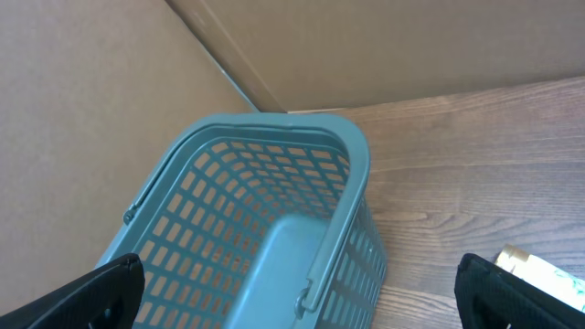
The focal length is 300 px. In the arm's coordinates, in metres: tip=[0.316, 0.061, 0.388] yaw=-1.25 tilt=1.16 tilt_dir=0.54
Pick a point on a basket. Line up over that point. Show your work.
Basket: pixel (249, 231)
Going straight down, the gripper lands: below the image
Offset right in the image ~ -0.246 m
Offset up in the image ~ 0.196 m
Image right, in the arm's axes = (cos(yaw), sin(yaw)) = (cos(-1.25), sin(-1.25)) = (0.315, -0.949)
Image up, in the arm's axes = (-sin(yaw), cos(yaw)) = (0.949, 0.315)
Move = offset right * image right + offset up * image up = -0.246 * (0.315, -0.949) + 0.196 * (0.949, 0.315) = (0.109, 0.295) m
New position = tip + move = (0.316, 0.061) + (0.109, 0.295) = (0.425, 0.356) m
Length of the move = sqrt(0.109**2 + 0.295**2) = 0.314 m
Lined up to begin with (within 0.02 m)? 0.314 >= 0.02, so no
